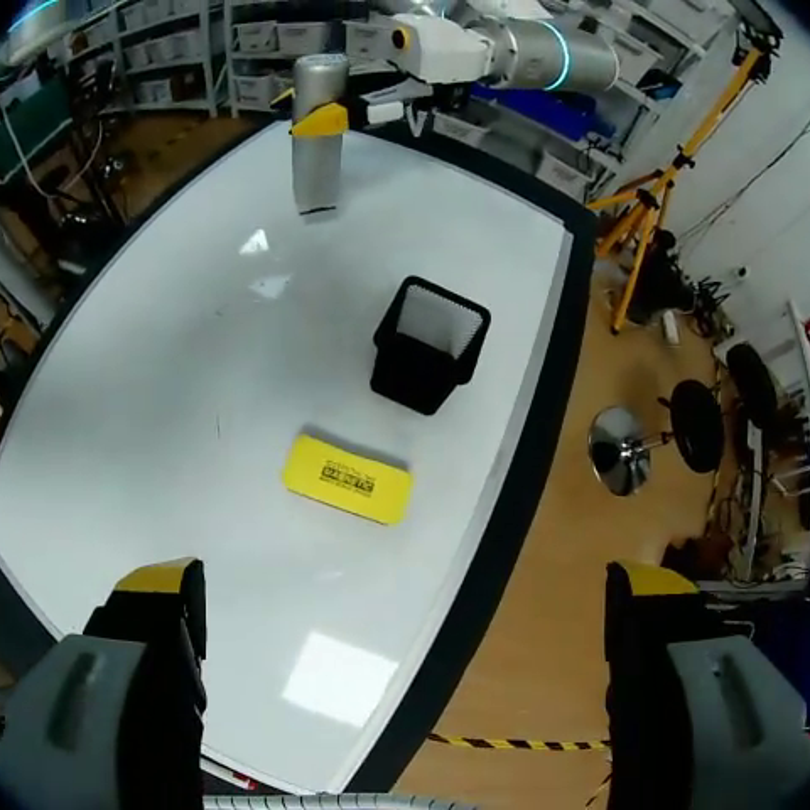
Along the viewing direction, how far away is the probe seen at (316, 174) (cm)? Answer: I'd estimate 29.5cm.
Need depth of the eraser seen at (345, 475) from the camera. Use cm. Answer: I'd estimate 29.7cm.
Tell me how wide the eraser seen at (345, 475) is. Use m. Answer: About 0.049m, judging by the image.
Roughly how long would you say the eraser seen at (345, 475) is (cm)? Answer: Approximately 11.0cm.
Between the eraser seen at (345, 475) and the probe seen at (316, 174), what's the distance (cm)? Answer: About 29.8cm, straight-line.
